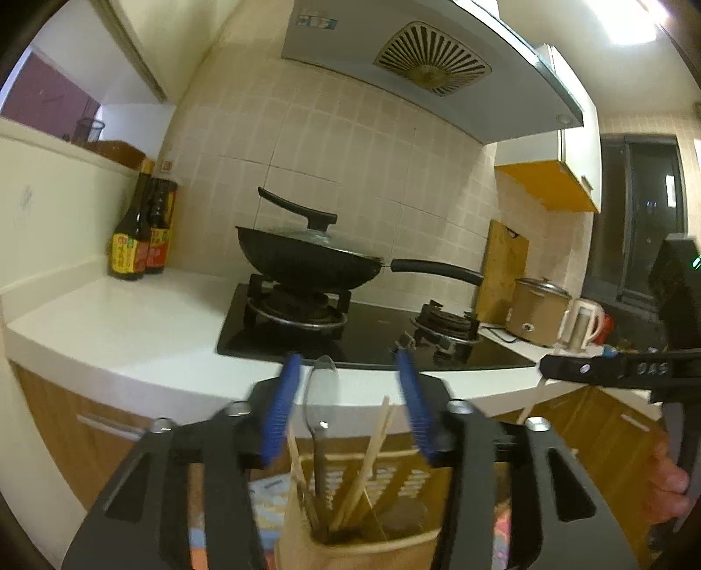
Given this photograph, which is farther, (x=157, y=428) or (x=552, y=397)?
(x=552, y=397)

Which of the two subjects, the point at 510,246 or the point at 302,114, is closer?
the point at 302,114

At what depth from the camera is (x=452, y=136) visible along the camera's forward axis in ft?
2.935

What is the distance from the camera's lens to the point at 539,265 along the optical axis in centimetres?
123.5

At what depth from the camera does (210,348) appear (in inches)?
12.46

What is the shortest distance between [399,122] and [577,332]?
1.105 metres

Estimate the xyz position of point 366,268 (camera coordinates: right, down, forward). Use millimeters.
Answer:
(29, -39, 480)

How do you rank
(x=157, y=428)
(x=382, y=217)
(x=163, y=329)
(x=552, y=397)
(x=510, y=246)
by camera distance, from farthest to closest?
(x=510, y=246), (x=382, y=217), (x=552, y=397), (x=163, y=329), (x=157, y=428)

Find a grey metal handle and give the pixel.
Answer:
[320,395]

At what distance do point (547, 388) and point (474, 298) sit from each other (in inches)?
26.51

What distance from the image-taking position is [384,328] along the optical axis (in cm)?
60.6

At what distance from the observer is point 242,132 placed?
67.0cm

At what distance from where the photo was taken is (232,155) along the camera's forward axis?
680 millimetres

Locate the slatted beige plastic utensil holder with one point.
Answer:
[351, 542]

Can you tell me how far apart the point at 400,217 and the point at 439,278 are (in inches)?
11.54

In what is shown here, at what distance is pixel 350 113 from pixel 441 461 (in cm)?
94.5

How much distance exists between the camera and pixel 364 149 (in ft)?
2.643

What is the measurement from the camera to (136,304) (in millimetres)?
359

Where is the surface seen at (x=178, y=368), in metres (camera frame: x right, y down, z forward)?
(-0.190, 0.086, 0.246)
